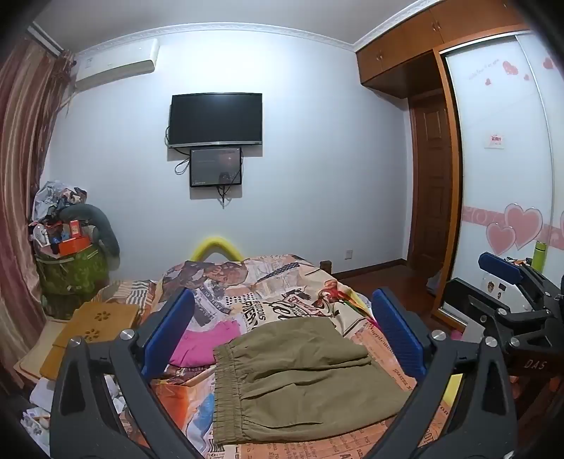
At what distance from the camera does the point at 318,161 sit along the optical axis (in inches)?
72.28

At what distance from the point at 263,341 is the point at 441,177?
2244mm

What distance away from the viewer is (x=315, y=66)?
1.644 meters

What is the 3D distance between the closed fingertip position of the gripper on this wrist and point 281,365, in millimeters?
391

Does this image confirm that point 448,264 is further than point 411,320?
Yes

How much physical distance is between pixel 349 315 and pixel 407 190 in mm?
2162

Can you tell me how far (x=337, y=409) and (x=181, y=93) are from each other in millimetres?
2001

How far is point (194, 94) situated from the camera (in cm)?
134.2

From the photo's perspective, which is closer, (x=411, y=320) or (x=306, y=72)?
(x=411, y=320)

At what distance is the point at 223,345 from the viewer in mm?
516

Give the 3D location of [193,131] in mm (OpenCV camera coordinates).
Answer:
(-670, -713, 1411)

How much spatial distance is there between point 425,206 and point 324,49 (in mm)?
1986

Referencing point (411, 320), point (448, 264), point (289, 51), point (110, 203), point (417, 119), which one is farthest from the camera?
point (417, 119)

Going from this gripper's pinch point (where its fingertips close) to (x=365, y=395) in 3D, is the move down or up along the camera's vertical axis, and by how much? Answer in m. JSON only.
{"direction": "down", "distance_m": 0.288}

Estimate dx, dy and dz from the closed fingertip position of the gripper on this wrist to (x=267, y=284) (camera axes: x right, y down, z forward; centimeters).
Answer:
(-6.5, 20.7, 77.0)

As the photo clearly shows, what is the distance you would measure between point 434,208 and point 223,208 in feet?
6.866

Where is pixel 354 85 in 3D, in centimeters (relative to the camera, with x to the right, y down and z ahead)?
(73.7, -145.9, 180.2)

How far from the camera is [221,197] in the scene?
1.644 meters

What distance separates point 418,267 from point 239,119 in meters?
2.402

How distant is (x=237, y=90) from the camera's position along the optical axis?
149.8 centimetres

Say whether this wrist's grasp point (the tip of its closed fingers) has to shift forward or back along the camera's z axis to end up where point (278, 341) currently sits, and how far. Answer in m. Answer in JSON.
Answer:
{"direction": "forward", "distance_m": 0.374}

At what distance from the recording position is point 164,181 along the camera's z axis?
148.0 cm

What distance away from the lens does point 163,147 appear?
56.05 inches

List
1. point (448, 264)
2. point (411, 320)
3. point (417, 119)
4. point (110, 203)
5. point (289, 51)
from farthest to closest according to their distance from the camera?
point (417, 119) → point (289, 51) → point (110, 203) → point (448, 264) → point (411, 320)

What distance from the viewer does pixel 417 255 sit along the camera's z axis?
7.089 ft

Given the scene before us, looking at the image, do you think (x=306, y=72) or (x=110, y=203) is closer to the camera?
(x=110, y=203)

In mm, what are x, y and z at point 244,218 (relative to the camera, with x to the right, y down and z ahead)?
(-314, -76, 1732)
